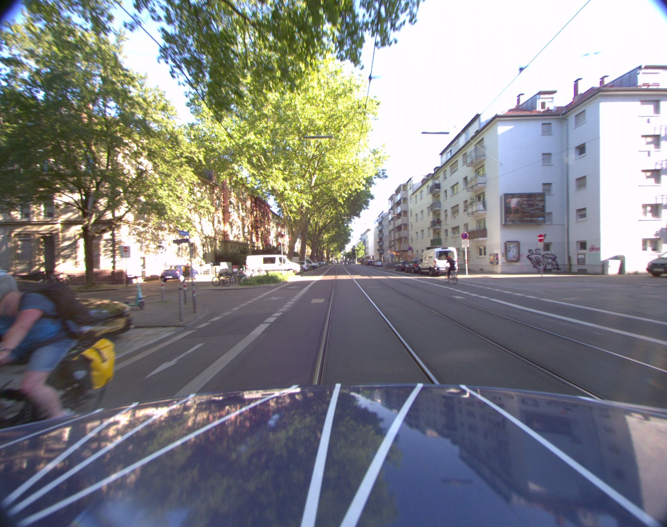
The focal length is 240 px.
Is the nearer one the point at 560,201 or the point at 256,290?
the point at 256,290

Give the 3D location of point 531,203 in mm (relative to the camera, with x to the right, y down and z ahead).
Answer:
(17758, -5358, 21259)

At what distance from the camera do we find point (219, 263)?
108 ft

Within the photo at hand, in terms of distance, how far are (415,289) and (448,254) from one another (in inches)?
435

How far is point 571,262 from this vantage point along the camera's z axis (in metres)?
21.1

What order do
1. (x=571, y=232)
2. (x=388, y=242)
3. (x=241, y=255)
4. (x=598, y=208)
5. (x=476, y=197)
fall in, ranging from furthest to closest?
(x=388, y=242), (x=241, y=255), (x=476, y=197), (x=571, y=232), (x=598, y=208)

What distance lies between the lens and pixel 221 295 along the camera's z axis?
1381cm

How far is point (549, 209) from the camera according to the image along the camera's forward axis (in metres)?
21.6

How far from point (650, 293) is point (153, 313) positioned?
20000mm

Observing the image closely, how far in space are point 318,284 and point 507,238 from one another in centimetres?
1793

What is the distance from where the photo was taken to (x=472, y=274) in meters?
22.0

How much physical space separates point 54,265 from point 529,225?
41279 millimetres

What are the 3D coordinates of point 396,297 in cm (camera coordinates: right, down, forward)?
(273, 146, 1038)

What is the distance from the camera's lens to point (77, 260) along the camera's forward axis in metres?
19.8

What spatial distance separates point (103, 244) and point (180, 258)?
7.43 metres

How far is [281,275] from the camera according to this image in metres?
20.2

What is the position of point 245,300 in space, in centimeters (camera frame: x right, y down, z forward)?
(-406, 174, 1135)

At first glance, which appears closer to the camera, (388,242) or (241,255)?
(241,255)

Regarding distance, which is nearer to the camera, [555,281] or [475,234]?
[555,281]

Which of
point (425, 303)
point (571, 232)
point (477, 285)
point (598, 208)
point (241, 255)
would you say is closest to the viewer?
point (425, 303)

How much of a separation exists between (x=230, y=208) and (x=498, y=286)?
119 feet

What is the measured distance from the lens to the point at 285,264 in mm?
26008

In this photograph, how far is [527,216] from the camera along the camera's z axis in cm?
2134
